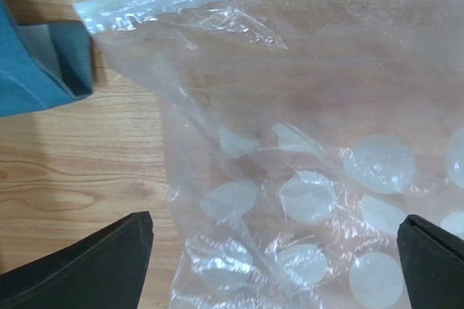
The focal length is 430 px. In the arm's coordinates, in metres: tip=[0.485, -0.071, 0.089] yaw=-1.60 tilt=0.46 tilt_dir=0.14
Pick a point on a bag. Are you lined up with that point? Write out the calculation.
Bag: at (445, 78)
Spot straight below the gripper: (285, 148)
Offset right in the image ≈ 0.071 m
Offset up in the image ≈ 0.036 m
Image right, in the arm's axes = (cos(yaw), sin(yaw)) = (cos(-1.60), sin(-1.60)) = (-0.029, -1.000)
Image up, in the arm's axes = (-sin(yaw), cos(yaw)) = (1.000, -0.029)
Move = offset right * image right + offset up * image up = 0.071 * (-0.029, -1.000) + 0.036 * (1.000, -0.029) = (0.034, -0.072) m
Target = tip + move = (0.485, -0.071) + (0.034, -0.072) = (0.519, -0.143) m
Length of the move = sqrt(0.034^2 + (-0.072)^2) = 0.080 m
Lined up (within 0.02 m)? 0.080 >= 0.02, so no
